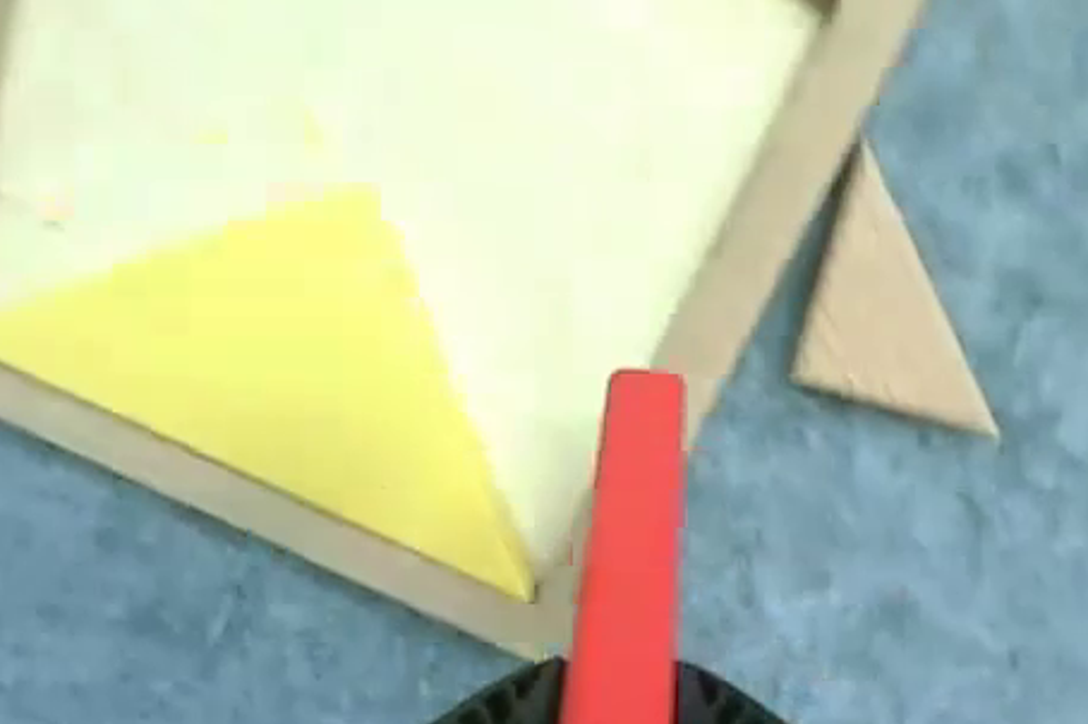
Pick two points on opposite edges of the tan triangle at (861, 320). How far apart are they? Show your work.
True size ≈ 2.2 cm
Endpoints: (795, 351), (933, 288)
Size in pixels = √((933 - 795)² + (351 - 288)²) = 152 px
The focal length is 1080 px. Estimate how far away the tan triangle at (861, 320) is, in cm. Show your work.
Depth = focal length · true size / size in pixels = 1080 · 2.2 / 152 = 15.6 cm
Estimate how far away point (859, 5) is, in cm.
14.2
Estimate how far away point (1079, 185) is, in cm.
15.9
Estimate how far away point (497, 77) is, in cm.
15.2
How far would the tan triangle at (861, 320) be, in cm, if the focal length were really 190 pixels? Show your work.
Depth = focal length · true size / size in pixels = 190 · 2.2 / 152 = 2.8 cm
